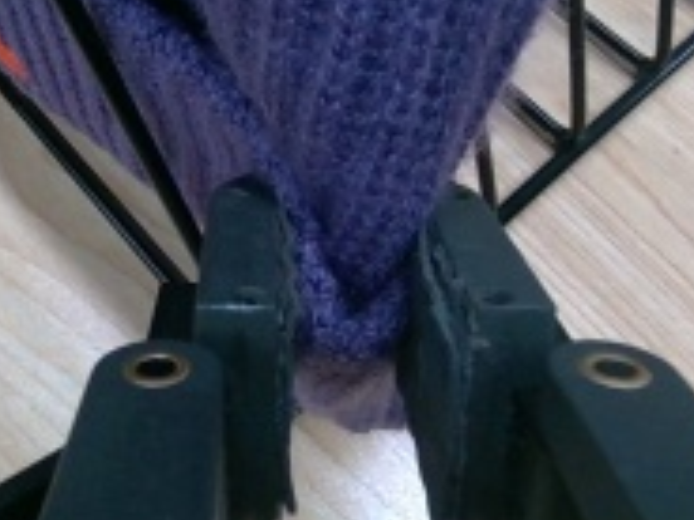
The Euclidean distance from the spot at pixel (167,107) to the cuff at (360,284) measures 3.0 centimeters.
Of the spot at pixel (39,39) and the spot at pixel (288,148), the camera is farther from the spot at pixel (39,39).
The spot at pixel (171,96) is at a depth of 9.0 centimeters.
